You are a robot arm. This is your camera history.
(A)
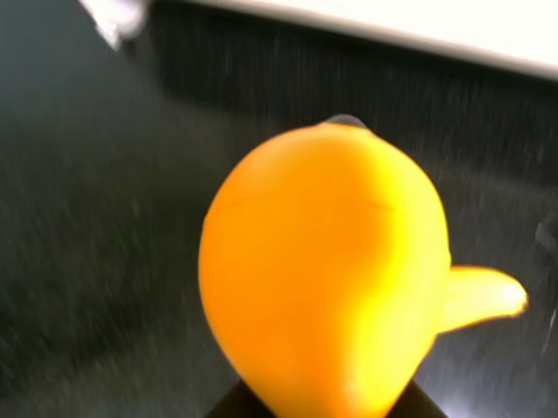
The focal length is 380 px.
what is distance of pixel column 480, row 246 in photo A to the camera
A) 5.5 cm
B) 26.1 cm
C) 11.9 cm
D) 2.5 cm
B) 26.1 cm
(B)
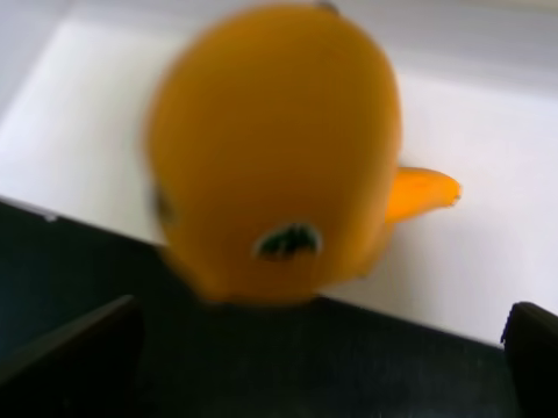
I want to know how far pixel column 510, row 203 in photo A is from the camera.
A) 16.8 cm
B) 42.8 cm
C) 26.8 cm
C) 26.8 cm
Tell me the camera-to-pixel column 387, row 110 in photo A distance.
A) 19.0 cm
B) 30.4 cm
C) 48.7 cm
B) 30.4 cm
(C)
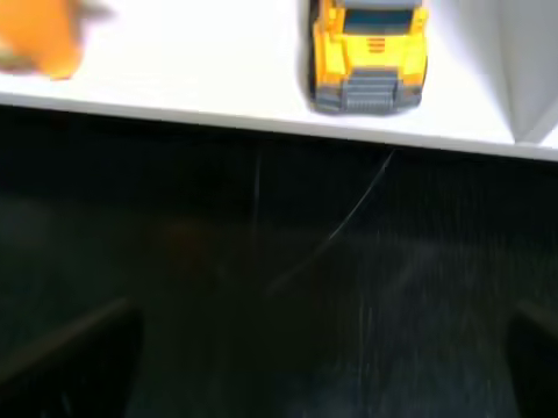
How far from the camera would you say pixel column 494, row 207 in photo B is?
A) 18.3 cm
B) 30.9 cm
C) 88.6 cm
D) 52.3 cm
A) 18.3 cm
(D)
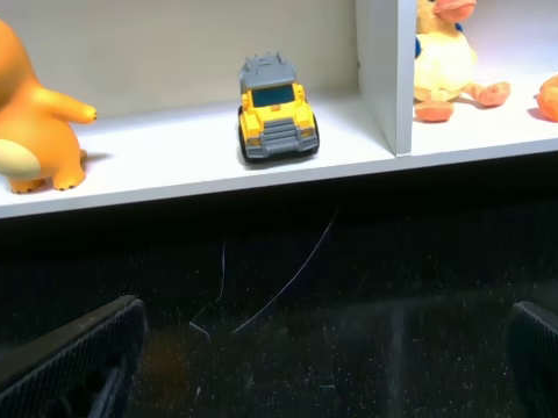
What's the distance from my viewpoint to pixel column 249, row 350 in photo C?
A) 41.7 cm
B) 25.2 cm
B) 25.2 cm
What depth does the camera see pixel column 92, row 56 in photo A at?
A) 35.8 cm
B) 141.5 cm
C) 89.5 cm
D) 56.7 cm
A) 35.8 cm
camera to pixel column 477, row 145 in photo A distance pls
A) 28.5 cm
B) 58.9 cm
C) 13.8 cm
A) 28.5 cm
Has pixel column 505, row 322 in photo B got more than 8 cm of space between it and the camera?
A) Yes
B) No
A) Yes
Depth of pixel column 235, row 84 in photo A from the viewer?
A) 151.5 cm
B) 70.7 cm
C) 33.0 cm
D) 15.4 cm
C) 33.0 cm
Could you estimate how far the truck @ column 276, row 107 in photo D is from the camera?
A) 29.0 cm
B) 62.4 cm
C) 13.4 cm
A) 29.0 cm
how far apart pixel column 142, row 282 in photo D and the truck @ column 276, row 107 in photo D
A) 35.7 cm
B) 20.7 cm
B) 20.7 cm
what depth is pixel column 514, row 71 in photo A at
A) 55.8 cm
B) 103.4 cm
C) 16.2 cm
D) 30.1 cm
D) 30.1 cm
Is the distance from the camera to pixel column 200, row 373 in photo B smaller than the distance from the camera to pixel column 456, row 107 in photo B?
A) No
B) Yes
A) No
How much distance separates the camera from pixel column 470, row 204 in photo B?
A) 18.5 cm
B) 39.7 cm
A) 18.5 cm
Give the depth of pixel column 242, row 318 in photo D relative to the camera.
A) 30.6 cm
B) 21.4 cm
A) 30.6 cm
